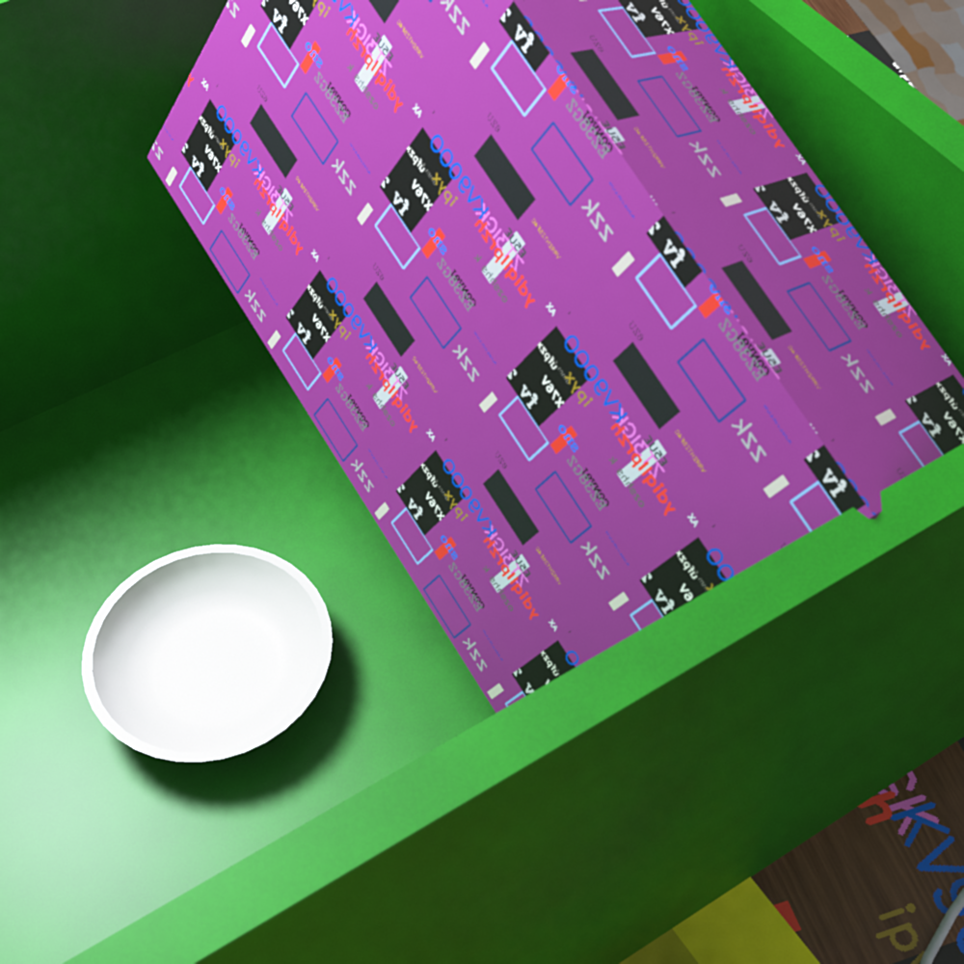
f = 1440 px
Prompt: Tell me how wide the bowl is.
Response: The bowl measures 7.9 cm across.

